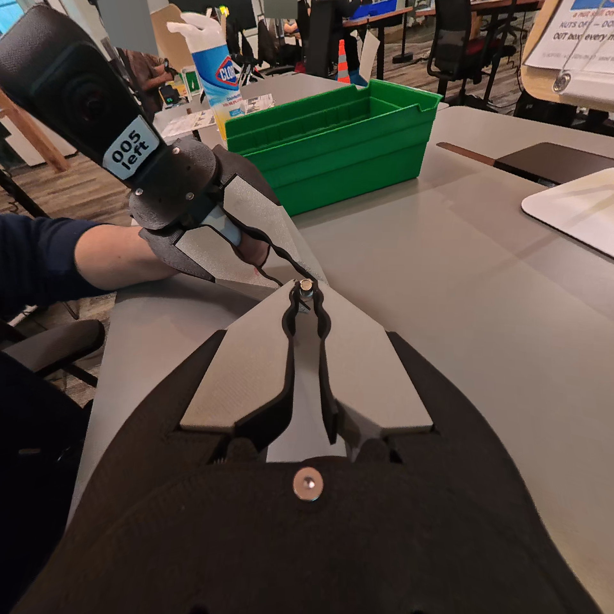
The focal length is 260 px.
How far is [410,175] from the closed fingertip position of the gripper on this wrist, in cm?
35.6

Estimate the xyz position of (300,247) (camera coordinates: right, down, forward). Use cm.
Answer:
(-0.4, -3.8, 16.5)

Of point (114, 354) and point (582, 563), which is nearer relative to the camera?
point (582, 563)

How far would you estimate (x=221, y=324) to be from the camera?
0.279m

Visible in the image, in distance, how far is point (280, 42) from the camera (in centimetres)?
445.9

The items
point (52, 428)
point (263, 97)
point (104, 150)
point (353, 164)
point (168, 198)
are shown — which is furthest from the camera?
point (263, 97)

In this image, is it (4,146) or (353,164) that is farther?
(4,146)

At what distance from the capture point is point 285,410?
0.072m

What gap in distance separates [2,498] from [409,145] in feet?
1.852

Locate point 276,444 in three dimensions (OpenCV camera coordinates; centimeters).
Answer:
(-2.3, 10.2, 19.1)

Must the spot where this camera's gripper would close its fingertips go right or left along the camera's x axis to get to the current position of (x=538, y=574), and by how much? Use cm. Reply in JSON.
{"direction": "right", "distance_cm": 3.6}

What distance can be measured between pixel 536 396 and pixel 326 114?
0.531 meters

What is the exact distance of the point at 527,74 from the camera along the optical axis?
259 mm

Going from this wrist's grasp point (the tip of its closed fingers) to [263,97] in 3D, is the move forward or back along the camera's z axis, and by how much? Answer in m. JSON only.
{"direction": "forward", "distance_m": 0.898}

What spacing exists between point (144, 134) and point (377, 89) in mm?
457

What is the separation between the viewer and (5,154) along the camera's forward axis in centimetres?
396.8

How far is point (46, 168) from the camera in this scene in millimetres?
4190

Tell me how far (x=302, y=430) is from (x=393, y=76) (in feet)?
18.813

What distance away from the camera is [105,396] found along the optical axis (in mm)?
245

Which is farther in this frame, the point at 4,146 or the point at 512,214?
the point at 4,146

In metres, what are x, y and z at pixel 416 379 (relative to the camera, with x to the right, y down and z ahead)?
(0.033, 0.021, 0.077)

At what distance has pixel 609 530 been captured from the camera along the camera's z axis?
0.446ft

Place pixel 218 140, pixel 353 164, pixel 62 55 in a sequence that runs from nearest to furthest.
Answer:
pixel 62 55, pixel 353 164, pixel 218 140

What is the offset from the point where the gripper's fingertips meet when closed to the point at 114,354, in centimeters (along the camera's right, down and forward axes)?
(-20.7, 6.6, 12.5)

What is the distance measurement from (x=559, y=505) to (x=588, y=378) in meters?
0.093

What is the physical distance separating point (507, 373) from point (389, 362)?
0.566ft

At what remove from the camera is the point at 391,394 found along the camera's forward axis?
0.236 feet
